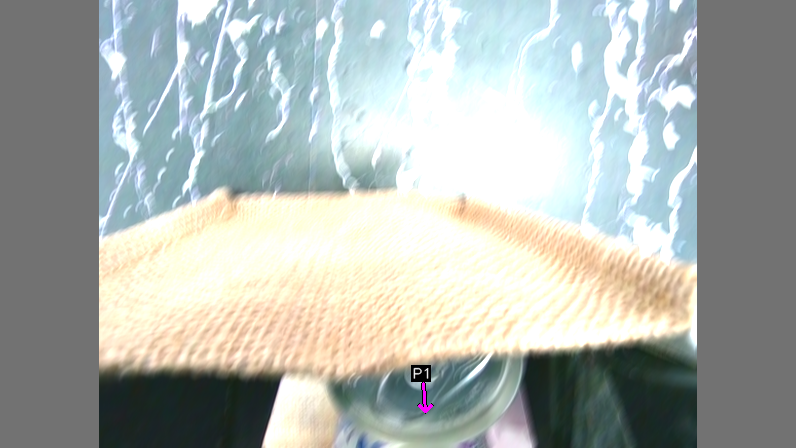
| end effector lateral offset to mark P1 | 0.7 centimetres right |
